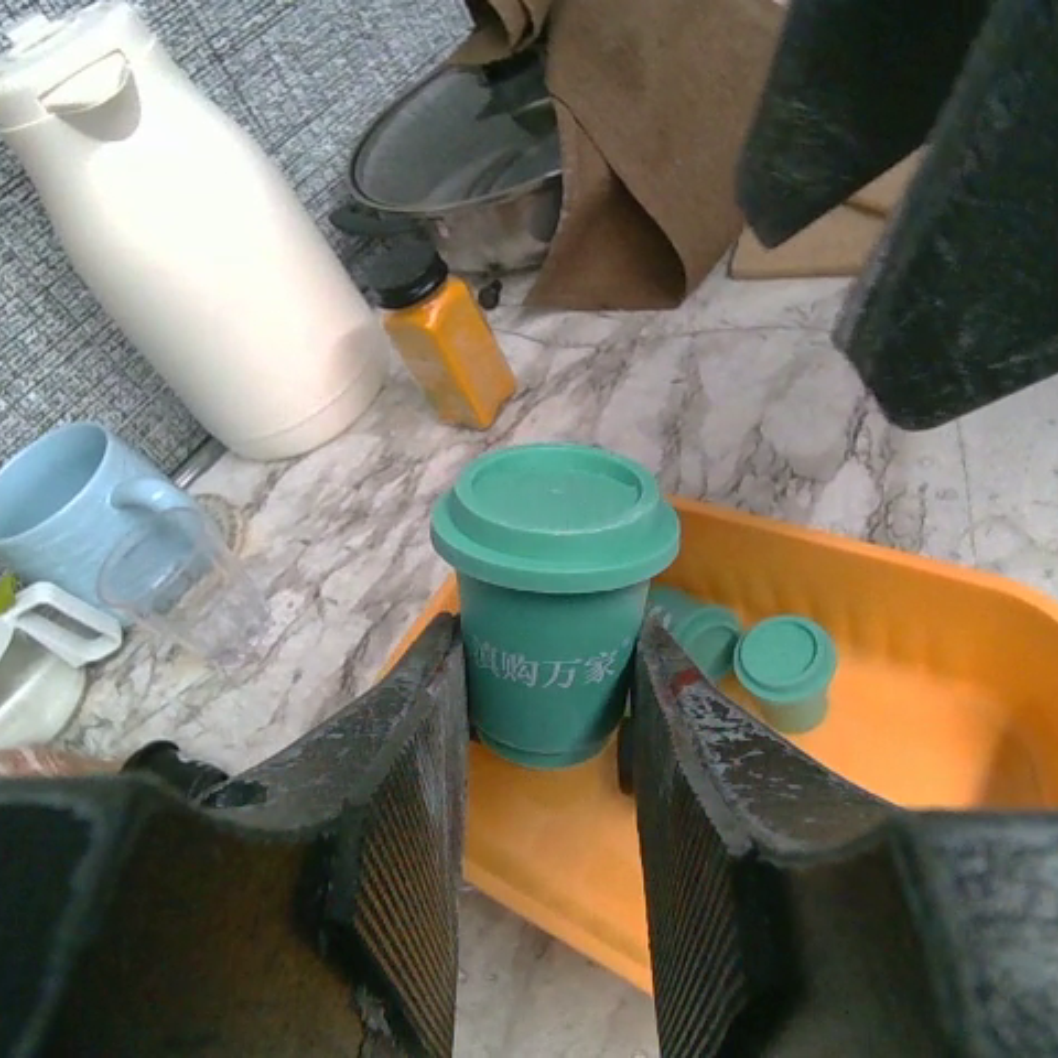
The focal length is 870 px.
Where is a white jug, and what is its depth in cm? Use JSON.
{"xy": [173, 221], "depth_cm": 45.2}
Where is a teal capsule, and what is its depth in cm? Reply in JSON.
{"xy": [549, 598], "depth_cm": 11.8}
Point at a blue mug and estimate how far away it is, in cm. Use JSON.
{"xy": [71, 508], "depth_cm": 44.8}
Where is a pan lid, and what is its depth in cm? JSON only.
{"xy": [468, 144], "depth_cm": 65.6}
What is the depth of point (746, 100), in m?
0.539
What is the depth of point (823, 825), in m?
0.066
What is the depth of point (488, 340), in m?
0.497
